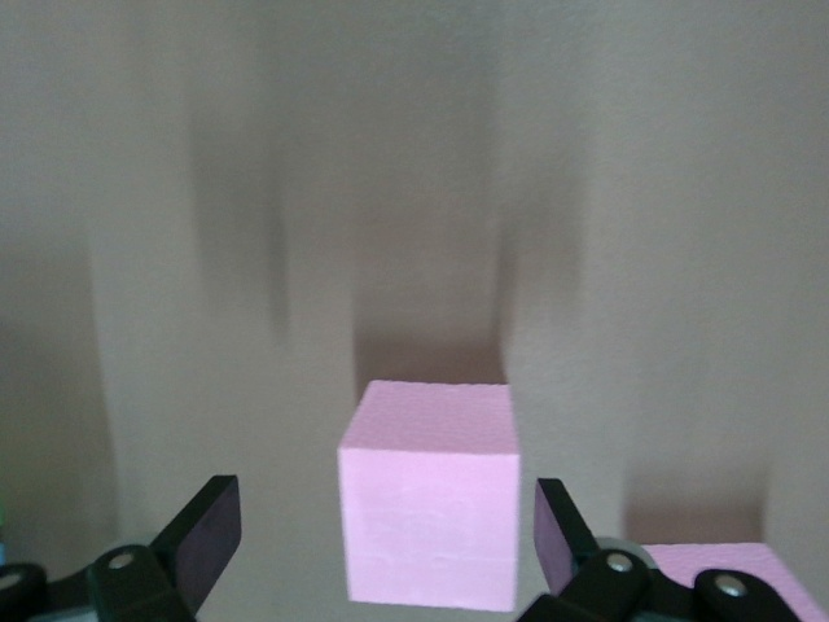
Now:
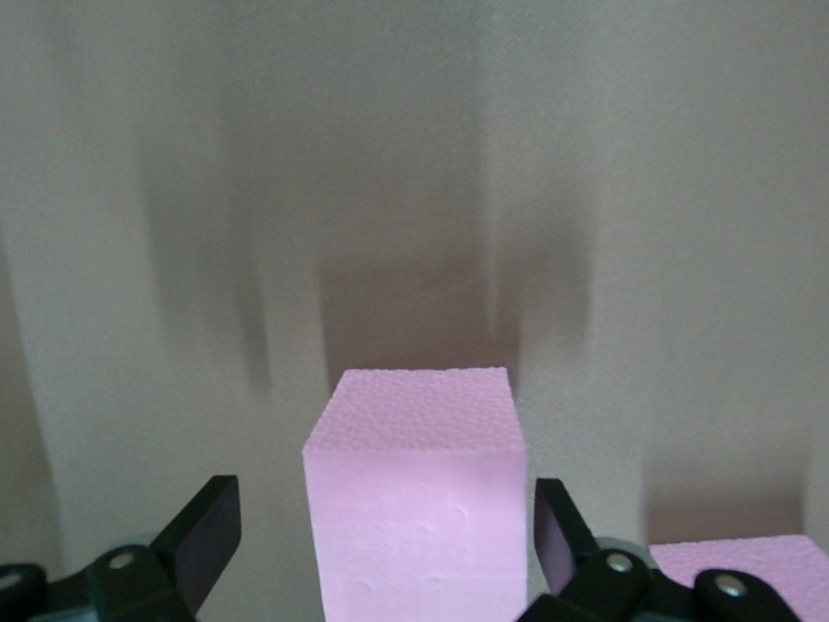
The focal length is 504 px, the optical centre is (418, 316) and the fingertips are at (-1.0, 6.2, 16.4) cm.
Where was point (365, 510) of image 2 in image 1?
[387, 499]
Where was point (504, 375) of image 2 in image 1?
[506, 391]
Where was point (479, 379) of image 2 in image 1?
[485, 394]
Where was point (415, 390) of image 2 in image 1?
[430, 401]
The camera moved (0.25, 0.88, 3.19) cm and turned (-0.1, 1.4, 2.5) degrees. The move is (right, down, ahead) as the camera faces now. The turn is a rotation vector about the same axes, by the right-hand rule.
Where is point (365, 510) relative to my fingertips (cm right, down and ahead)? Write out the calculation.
In image 1: (387, 499)
Lens distortion: small
Corrected for the turn = (387, 499) rotated by (0.1, -1.4, -2.5) degrees = (383, 500)
Shift in x = 383 − 365 = 18 px
Pixels from centre = 383 − 418 = -35 px
Depth = (focal length × move right − pixels from centre × move ahead) ÷ shift = (504 × 0.25 − (-35) × 3.19) ÷ 18 = (126 − (-111.65)) ÷ 18 = 237.65 ÷ 18 = 13.2 cm
Right of the camera = (x − centre x) × depth ÷ focal length = (365 − 418) × 13.2 ÷ 504 = -1.4 cm
Down from the camera = (y − centre y) × depth ÷ focal length = (510 − 316) × 13.2 ÷ 504 = 5.1 cm
From the fingertips = (right, down, depth) − fingertips = (-1.4, 5.1, 13.2) − (-1.0, 6.2, 16.4) = (-0.4, -1.1, -3.2) cm
Would the fingertips close on that exact spot? maybe
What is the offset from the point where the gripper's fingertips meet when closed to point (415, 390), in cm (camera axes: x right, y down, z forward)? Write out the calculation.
In image 1: (430, 401)
Lens distortion: small
Corrected for the turn = (430, 401) rotated by (0.1, -1.4, -2.5) degrees = (421, 400)
Shift in y = 400 − 390 = 10 px
Pixels from centre = 400 − 316 = 84 px
Depth = (focal length × move down − pixels from centre × move ahead) ÷ shift = (504 × 0.88 − 84 × 3.19) ÷ 10 = (443.52 − 267.96) ÷ 10 = 175.56 ÷ 10 = 17.6 cm
Right of the camera = (x − centre x) × depth ÷ focal length = (415 − 418) × 17.6 ÷ 504 = -0.1 cm
Down from the camera = (y − centre y) × depth ÷ focal length = (390 − 316) × 17.6 ÷ 504 = 2.6 cm
From the fingertips = (right, down, depth) − fingertips = (-0.1, 2.6, 17.6) − (-1.0, 6.2, 16.4) = (0.9, -3.6, 1.2) cm
Would the fingertips close on that exact spot? no
